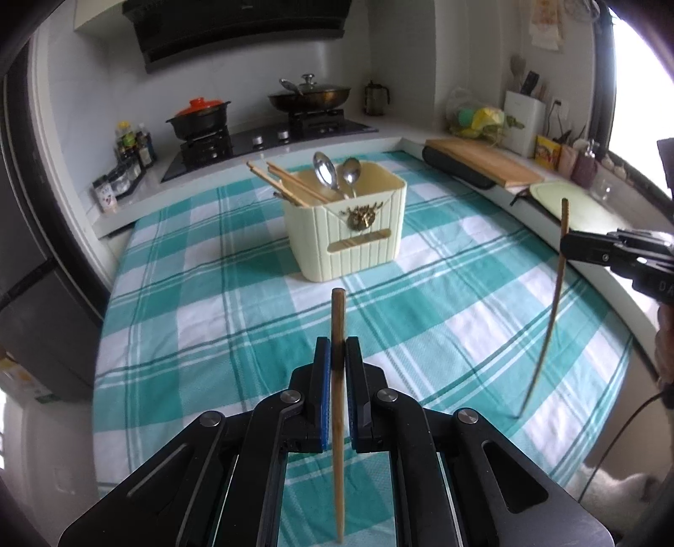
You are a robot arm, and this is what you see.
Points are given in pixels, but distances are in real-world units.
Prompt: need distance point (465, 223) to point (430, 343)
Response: About 30.3 cm

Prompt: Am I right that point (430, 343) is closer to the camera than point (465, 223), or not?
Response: Yes

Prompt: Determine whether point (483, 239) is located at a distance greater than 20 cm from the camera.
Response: Yes

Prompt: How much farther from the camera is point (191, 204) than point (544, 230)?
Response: About 18.9 cm

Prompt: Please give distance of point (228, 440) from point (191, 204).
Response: About 68.5 cm

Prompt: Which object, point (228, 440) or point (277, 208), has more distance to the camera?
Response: Point (277, 208)

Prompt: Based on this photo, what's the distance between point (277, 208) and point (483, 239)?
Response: About 43.3 cm

